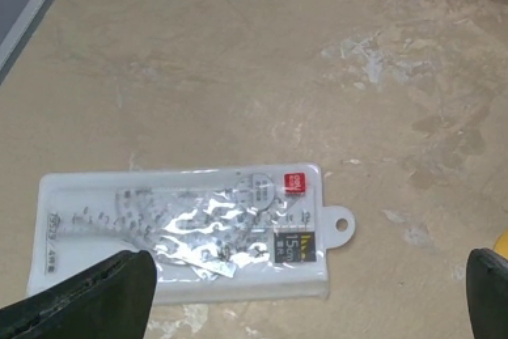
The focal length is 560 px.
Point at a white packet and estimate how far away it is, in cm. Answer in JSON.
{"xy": [186, 234], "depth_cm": 34.0}
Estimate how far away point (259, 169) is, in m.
0.352
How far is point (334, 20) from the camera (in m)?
0.390
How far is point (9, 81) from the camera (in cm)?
36.8
